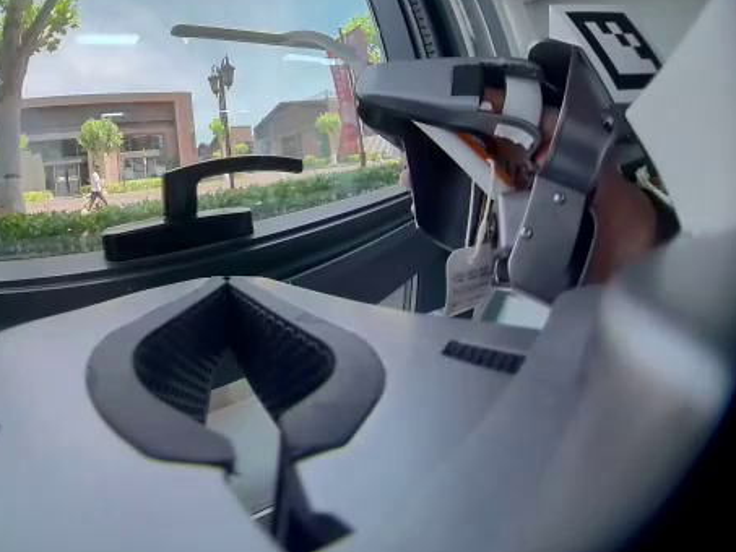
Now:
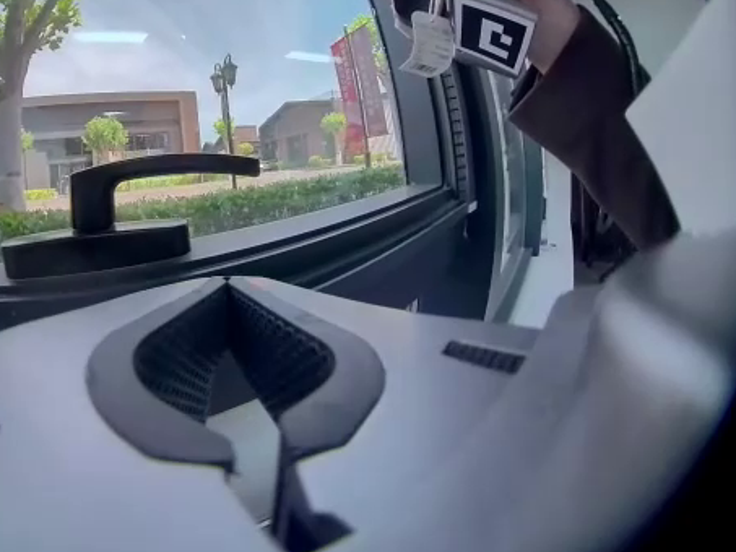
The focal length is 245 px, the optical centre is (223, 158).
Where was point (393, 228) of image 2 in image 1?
[399, 212]
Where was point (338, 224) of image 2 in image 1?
[358, 209]
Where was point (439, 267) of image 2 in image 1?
[436, 247]
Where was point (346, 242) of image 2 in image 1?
[366, 222]
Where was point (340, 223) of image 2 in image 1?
[359, 208]
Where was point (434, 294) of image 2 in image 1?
[432, 275]
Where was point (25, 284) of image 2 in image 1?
[128, 265]
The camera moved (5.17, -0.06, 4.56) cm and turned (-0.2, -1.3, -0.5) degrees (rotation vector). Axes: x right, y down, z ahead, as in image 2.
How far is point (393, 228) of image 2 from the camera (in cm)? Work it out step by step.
Same point in image 1: (399, 212)
Lens distortion: too large to triangulate
Depth ≈ 19.3 cm
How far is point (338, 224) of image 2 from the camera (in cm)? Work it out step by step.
Same point in image 1: (358, 209)
Lens distortion: too large to triangulate
Depth ≈ 18.4 cm
